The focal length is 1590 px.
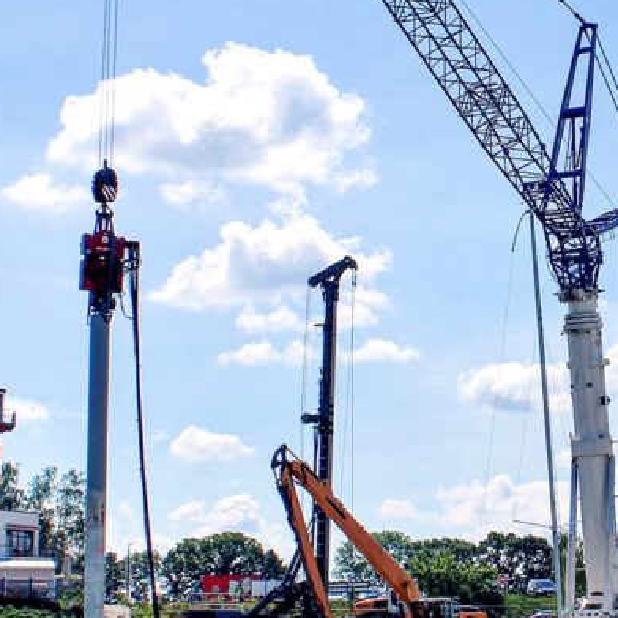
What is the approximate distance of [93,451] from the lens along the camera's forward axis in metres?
61.9

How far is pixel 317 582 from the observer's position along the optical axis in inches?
3169

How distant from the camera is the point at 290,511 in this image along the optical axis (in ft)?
264

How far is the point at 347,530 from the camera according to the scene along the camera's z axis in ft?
264

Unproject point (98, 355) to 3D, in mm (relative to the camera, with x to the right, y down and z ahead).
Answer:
(-8232, 1804, 63286)

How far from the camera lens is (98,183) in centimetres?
6424

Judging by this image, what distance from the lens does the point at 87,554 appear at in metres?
60.8

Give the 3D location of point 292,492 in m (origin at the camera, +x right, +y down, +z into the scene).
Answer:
(-0.81, 9.20, 80.81)

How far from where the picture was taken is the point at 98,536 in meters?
61.0

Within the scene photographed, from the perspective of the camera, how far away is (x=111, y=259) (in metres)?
63.8

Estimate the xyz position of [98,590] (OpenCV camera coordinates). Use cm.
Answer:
(-778, 1042, 6045)

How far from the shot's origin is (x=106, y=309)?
63635 mm
